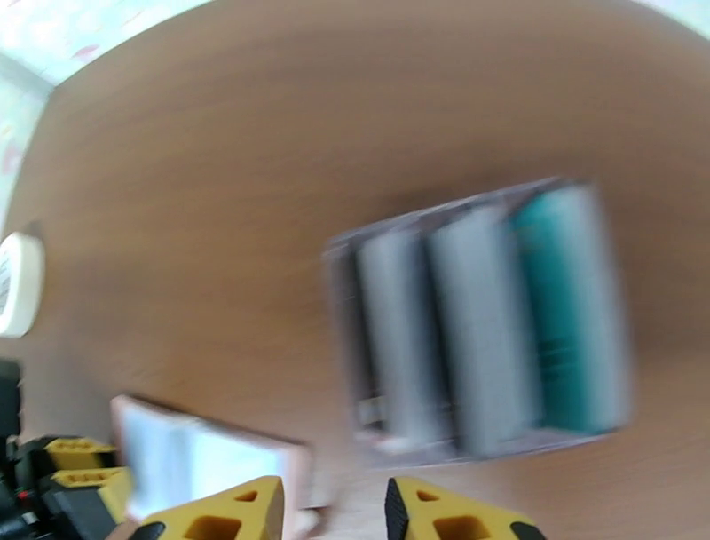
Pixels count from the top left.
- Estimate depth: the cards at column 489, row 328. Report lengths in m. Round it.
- 0.12 metres
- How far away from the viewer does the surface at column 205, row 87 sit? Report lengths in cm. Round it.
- 26 centimetres
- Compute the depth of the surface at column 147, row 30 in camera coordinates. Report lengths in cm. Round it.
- 32 centimetres
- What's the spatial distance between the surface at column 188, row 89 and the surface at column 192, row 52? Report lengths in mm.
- 56 millimetres
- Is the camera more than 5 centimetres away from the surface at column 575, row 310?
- yes
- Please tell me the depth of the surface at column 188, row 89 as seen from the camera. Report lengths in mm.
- 270 millimetres
